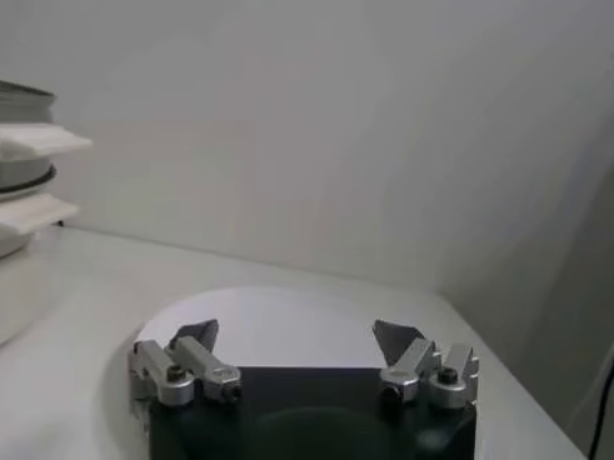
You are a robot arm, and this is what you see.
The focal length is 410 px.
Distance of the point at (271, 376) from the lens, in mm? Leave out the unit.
161
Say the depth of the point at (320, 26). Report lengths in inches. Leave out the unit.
23.1
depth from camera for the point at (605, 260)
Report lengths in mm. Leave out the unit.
715
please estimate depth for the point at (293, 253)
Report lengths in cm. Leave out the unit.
67.6
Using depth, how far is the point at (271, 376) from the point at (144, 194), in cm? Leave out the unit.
54.8
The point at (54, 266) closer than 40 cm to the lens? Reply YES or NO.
NO
